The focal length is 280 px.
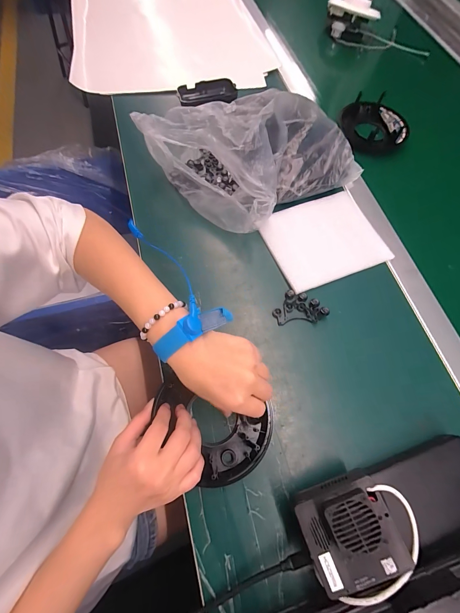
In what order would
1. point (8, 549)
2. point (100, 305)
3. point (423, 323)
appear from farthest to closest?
point (100, 305), point (423, 323), point (8, 549)

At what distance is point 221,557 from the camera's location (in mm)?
268

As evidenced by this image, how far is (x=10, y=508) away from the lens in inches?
10.17

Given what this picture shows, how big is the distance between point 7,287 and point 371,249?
0.460 metres

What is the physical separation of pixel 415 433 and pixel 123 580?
69.0 centimetres

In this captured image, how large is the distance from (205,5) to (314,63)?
0.322 metres

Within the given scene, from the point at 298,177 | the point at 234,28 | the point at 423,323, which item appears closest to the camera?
the point at 423,323

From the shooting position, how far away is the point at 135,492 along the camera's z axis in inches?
9.81

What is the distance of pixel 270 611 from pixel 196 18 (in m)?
1.160

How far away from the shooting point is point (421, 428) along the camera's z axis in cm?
31.8

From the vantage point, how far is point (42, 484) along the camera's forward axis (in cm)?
30.1

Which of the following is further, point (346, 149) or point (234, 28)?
point (234, 28)

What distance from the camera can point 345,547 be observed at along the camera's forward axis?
0.224 meters

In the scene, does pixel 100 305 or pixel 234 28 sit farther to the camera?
pixel 234 28

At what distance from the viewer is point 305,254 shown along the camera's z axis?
1.317 feet

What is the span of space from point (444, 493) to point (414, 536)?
78mm

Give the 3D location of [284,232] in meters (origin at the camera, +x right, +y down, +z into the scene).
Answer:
(0.083, -0.111, 0.413)

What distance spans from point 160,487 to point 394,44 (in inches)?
38.73

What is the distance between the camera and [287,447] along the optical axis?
30.9 centimetres

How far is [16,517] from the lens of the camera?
0.859 ft

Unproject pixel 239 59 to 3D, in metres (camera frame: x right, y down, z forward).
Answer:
(0.024, -0.634, 0.707)

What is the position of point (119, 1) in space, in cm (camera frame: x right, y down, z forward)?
(-26.7, -73.9, 66.7)

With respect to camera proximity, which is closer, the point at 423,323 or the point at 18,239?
the point at 18,239
